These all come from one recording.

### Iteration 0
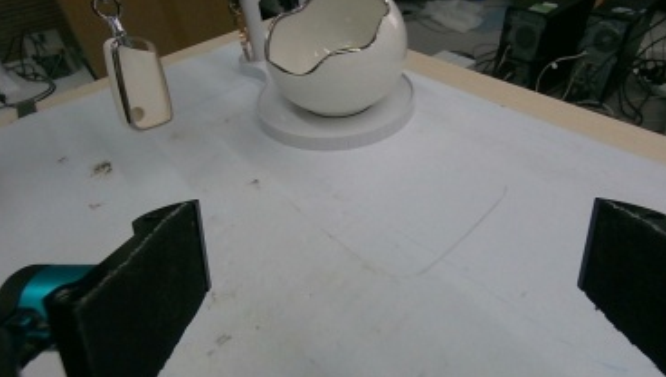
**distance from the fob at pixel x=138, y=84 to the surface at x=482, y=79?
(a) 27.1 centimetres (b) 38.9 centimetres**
b


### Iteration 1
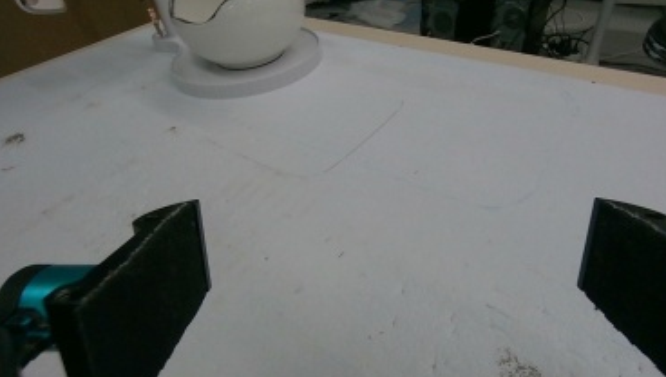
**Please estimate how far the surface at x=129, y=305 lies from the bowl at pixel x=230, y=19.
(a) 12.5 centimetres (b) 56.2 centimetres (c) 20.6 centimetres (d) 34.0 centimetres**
d

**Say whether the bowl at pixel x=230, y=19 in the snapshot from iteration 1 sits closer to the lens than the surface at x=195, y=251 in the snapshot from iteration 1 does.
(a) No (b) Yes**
a

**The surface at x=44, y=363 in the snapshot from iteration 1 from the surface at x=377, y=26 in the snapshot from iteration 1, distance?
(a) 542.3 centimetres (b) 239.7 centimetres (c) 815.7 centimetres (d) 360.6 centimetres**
b


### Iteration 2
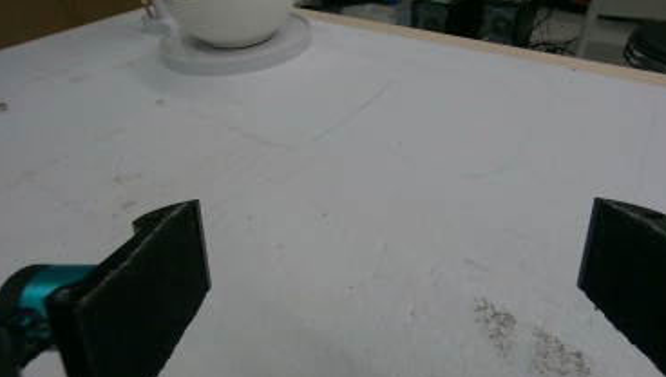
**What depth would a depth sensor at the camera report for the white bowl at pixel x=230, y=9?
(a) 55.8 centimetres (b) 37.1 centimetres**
b

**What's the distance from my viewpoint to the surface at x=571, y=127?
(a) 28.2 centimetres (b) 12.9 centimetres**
a

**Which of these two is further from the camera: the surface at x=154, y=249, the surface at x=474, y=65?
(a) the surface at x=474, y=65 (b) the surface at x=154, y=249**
a

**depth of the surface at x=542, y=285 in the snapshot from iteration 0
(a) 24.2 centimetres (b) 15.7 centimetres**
a


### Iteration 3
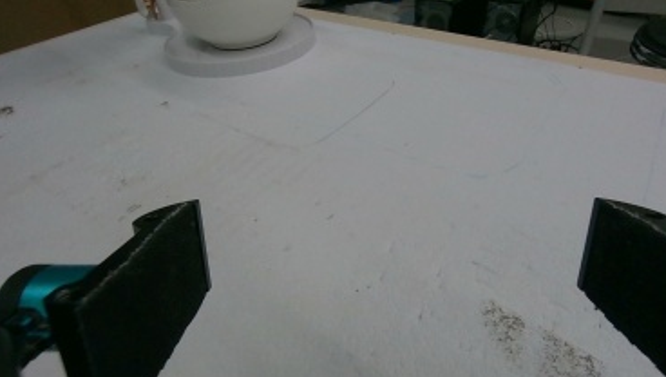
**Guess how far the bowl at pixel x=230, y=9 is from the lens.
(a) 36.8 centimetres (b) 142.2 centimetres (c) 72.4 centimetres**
a

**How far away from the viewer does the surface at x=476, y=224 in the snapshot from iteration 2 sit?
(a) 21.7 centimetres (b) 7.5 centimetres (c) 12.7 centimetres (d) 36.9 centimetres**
a

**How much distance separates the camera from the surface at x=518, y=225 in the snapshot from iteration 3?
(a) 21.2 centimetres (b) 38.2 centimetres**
a

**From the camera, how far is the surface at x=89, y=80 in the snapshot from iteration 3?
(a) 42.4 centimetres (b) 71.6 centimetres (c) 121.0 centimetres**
a

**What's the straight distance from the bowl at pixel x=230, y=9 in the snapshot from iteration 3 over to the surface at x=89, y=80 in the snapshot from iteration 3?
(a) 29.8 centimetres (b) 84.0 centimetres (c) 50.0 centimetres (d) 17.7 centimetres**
d

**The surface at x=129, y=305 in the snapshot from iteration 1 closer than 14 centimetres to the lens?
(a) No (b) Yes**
b

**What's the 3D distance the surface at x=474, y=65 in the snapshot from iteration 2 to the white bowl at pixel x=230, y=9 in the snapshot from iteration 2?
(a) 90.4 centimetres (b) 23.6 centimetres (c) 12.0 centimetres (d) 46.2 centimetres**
b

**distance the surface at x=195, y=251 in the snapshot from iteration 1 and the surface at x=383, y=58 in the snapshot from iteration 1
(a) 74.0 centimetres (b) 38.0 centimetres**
b

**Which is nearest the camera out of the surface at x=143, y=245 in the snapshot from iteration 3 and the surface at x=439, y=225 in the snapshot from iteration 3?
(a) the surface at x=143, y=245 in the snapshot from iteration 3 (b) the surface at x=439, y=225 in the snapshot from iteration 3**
a

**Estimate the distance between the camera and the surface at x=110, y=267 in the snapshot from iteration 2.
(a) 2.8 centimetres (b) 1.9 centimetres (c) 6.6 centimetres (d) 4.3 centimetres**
c

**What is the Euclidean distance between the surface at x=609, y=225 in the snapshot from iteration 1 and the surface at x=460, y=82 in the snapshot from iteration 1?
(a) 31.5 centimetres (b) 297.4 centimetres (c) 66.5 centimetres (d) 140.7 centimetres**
a

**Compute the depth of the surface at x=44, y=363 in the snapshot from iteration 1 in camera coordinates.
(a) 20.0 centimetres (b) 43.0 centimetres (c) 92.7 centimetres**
a

